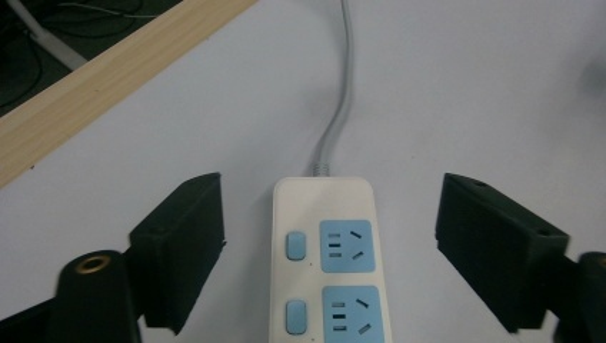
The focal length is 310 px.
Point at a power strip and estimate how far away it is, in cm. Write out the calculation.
Position in the image: (329, 296)
Edges: (272, 260), (380, 260)
Apparent size = 380 - 272 = 108 px
Actual size: about 6.9 cm
Depth = focal length * actual size / apparent size = 310 * 6.9 / 108 = 19.8 cm
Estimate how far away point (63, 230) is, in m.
0.232
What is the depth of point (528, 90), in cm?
30.1
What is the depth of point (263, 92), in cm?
29.4
